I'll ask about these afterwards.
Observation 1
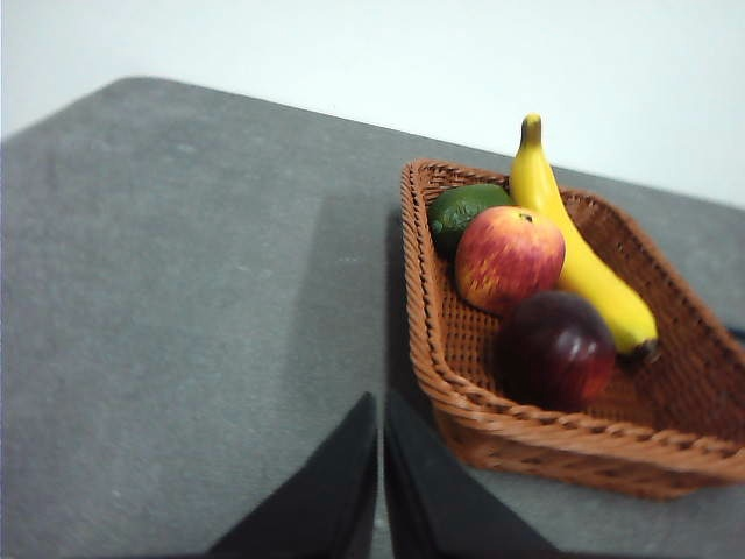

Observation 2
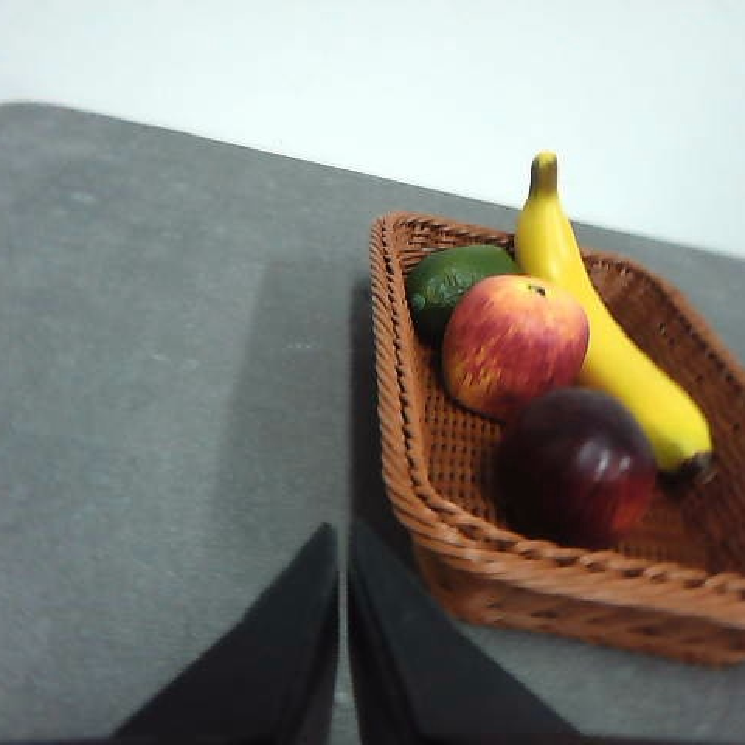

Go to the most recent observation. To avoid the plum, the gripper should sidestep left.
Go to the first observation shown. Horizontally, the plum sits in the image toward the right.
